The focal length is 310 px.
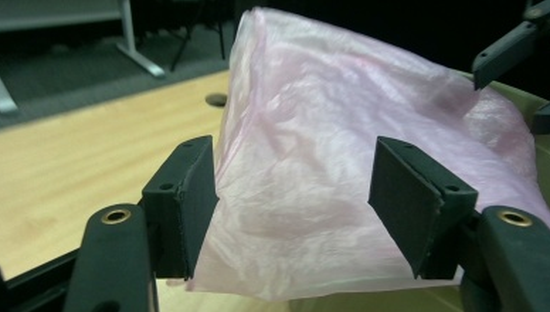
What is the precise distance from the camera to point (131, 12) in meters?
1.989

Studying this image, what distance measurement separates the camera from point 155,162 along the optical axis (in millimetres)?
391

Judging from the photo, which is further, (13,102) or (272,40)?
(13,102)

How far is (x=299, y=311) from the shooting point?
0.256 m

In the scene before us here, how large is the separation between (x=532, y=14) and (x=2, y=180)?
1.595 ft

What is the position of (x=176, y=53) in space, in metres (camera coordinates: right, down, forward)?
(-0.683, -0.713, 2.104)

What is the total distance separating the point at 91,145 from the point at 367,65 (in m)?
0.355

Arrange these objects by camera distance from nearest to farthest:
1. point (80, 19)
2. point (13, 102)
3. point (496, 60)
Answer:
point (496, 60) → point (13, 102) → point (80, 19)

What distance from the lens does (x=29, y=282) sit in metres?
0.060

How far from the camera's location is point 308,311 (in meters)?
0.246

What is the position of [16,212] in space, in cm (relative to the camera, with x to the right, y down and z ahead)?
(-26.1, 5.7, 30.1)

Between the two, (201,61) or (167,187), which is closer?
(167,187)

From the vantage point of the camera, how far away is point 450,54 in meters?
1.050

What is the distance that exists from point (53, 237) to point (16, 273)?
0.128 ft

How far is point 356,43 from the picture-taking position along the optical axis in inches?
9.08

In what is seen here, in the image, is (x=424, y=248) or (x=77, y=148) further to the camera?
(x=77, y=148)

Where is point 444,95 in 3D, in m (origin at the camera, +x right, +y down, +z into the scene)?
(0.126, -0.045, 0.230)

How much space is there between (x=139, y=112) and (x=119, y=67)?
1649 mm

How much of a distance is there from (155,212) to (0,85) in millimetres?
1942

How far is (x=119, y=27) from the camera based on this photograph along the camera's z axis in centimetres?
206.7

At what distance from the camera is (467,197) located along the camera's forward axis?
7.1cm

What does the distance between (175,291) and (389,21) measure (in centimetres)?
118.3

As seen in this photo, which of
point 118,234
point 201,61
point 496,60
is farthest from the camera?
point 201,61
